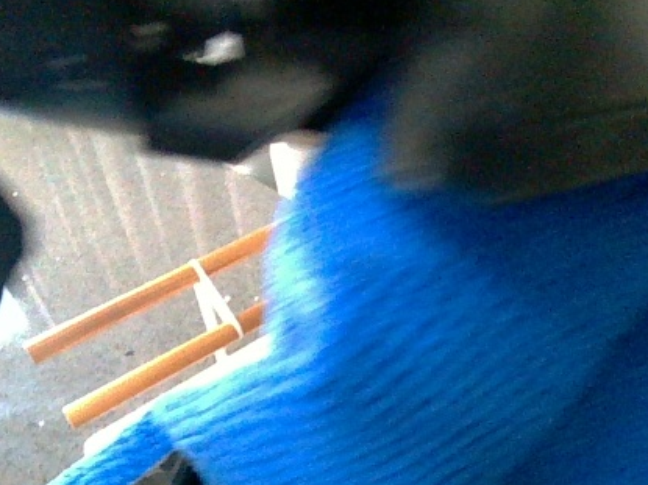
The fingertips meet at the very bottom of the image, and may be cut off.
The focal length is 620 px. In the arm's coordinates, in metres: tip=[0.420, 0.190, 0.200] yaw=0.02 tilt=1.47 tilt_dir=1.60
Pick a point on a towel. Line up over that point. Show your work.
Towel: at (503, 460)
Going straight down, the gripper lands at: (394, 465)
Gap right in the image: about 0.014 m
Gap up in the image: about -0.014 m
Image right, in the arm's axes = (cos(yaw), sin(yaw)) = (cos(0.02), sin(0.02)) = (1.000, 0.020)
Image up, in the arm's axes = (-sin(yaw), cos(yaw)) = (-0.020, 1.000)
Move = gap right * image right + gap up * image up = 0.014 * (1.000, 0.020) + (-0.014) * (-0.020, 1.000) = (0.014, -0.014) m
Goal = tip + move = (0.420, 0.190) + (0.014, -0.014) = (0.434, 0.176) m
Distance to move = sqrt(0.014^2 + (-0.014)^2) = 0.01980 m
Lined up already (within 0.02 m)? 0.01980 < 0.02, so yes
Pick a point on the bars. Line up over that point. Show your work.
Bars: at (167, 367)
Going straight down, the gripper lands at: (394, 465)
Gap right in the image: about -0.145 m
Gap up in the image: about 0.249 m
Image right, in the arm's axes = (cos(yaw), sin(yaw)) = (cos(0.02), sin(0.02)) = (1.000, 0.020)
Image up, in the arm's axes = (-sin(yaw), cos(yaw)) = (-0.020, 1.000)
Move = gap right * image right + gap up * image up = -0.145 * (1.000, 0.020) + 0.249 * (-0.020, 1.000) = (-0.150, 0.246) m
Goal = tip + move = (0.420, 0.190) + (-0.150, 0.246) = (0.270, 0.436) m
Distance to move = sqrt((-0.150)^2 + 0.246^2) = 0.288 m
Lined up already (within 0.02 m)? 0.288 >= 0.02, so no
